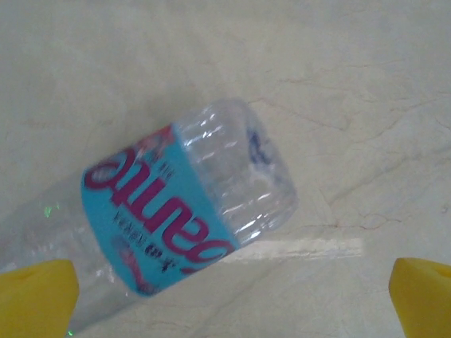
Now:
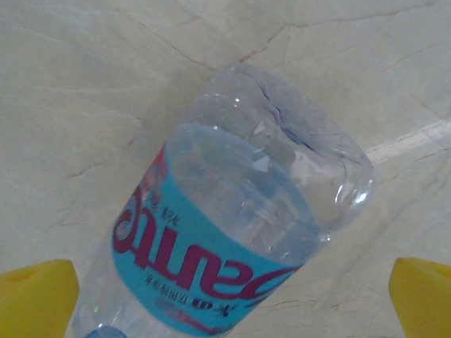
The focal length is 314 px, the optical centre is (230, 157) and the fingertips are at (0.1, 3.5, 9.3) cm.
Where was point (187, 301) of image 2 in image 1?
[143, 245]
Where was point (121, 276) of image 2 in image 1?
[85, 210]
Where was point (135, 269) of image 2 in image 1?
[107, 206]
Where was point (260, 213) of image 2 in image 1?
[232, 188]
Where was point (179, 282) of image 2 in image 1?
[147, 225]
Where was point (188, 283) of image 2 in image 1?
[154, 228]
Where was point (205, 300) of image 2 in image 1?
[159, 247]
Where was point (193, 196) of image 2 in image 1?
[192, 161]
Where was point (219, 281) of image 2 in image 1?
[180, 233]
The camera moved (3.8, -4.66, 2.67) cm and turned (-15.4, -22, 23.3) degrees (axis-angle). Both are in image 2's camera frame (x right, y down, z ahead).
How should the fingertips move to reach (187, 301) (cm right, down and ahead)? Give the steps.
Same point in image 1: (143, 245)
Lens distortion: small
Without the rotation = (143, 245) rotated by (15.4, 22, -23.3) degrees = (287, 161)
Shift in y = 161 - 301 = -140 px
Pixels from centre = 161 - 157 = 4 px
Depth = (focal length × move down - pixels from centre × move ahead) / shift = (314 × (-4.66) - 4 × 2.67) / (-140) = (-1463.24 - 10.68) / (-140) = -1473.92 / (-140) = 10.5 cm
Right of the camera = (x - centre x) × depth / focal length = (187 - 230) × 10.5 / 314 = -1.4 cm
Down from the camera = (y - centre y) × depth / focal length = (301 - 157) × 10.5 / 314 = 4.8 cm
Offset = (right, down, depth) - fingertips = (-1.4, 4.8, 10.5) - (0.1, 3.5, 9.3) = (-1.5, 1.3, 1.2) cm
If I closed now, would that point be between the fingertips? maybe
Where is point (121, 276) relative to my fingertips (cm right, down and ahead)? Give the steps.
Same point in image 1: (85, 210)
Lens distortion: small
Without the rotation = (85, 210) rotated by (15.4, 22, -23.3) degrees = (227, 150)
Shift in y = 150 - 276 = -126 px
Pixels from centre = 150 - 157 = -7 px
Depth = (focal length × move down - pixels from centre × move ahead) / shift = (314 × (-4.66) - (-7) × 2.67) / (-126) = (-1463.24 - (-18.69)) / (-126) = -1444.55 / (-126) = 11.5 cm
Right of the camera = (x - centre x) × depth / focal length = (121 - 230) × 11.5 / 314 = -4.0 cm
Down from the camera = (y - centre y) × depth / focal length = (276 - 157) × 11.5 / 314 = 4.4 cm
Offset = (right, down, depth) - fingertips = (-4.0, 4.4, 11.5) - (0.1, 3.5, 9.3) = (-4.1, 0.9, 2.2) cm
If I closed now, would that point be between the fingertips? no
